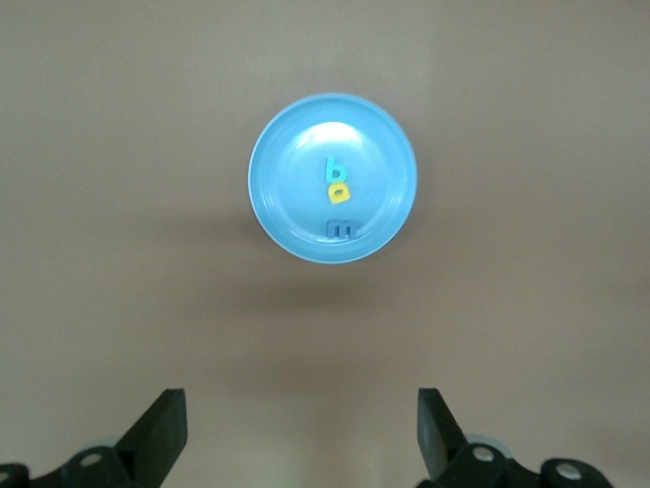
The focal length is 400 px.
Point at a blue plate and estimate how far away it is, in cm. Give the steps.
Pixel: (332, 172)
Edges: (332, 94), (332, 262)
Size in pixels = 262 - 94 = 168 px
Real size: about 19.6 cm
Depth = focal length * real size / size in pixels = 400 * 19.6 / 168 = 46.7 cm
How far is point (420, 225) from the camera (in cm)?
50.5
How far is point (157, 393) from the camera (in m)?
0.54
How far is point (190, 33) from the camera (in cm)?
42.9
